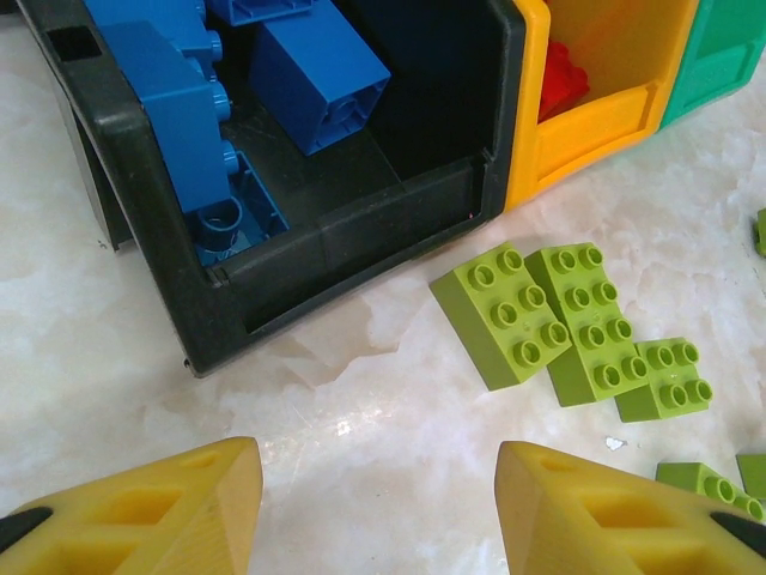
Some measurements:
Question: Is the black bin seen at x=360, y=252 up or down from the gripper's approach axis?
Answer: Up.

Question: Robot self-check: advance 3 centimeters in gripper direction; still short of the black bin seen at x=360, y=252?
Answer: Yes.

